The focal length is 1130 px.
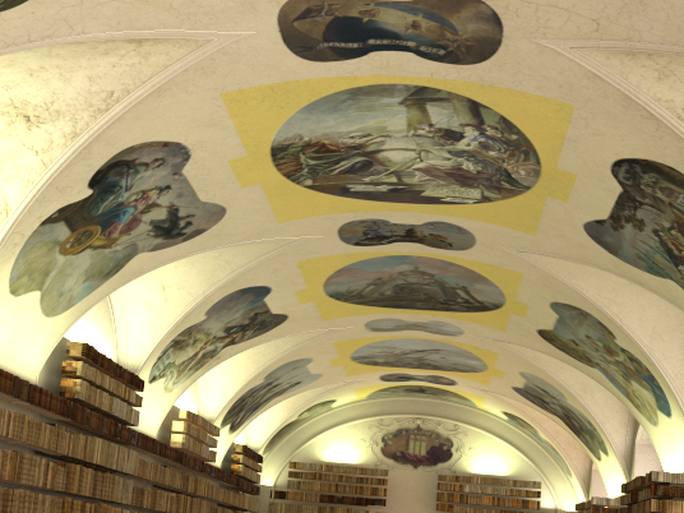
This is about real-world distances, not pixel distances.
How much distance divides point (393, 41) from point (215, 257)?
847 centimetres

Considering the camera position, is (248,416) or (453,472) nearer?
(248,416)

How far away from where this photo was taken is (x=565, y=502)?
124 feet

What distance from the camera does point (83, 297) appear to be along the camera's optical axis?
17.6 metres

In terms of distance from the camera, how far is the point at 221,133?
1510cm

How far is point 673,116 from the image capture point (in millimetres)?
12807

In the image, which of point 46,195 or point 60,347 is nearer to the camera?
point 46,195

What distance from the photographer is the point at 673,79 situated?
487 inches

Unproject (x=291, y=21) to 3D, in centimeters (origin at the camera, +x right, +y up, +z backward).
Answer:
(-55, 253, -1252)

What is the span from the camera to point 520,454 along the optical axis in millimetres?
38291

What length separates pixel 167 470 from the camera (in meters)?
24.0

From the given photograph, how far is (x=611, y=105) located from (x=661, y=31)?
6.42 feet

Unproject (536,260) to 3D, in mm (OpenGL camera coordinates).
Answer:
(3380, -96, -20013)

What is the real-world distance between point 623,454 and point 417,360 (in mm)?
6516

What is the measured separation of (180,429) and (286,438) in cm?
1381

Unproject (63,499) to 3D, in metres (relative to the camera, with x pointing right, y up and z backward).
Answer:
(-4.36, -3.79, -17.25)

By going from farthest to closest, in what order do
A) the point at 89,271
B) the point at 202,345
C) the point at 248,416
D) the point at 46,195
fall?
1. the point at 248,416
2. the point at 202,345
3. the point at 89,271
4. the point at 46,195

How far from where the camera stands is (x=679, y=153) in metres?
13.5

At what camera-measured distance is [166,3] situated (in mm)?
11738

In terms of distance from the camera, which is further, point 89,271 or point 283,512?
point 283,512

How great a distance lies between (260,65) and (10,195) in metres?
3.61

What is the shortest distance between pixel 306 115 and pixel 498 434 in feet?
83.6

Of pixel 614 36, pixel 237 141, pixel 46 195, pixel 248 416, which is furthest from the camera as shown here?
pixel 248 416
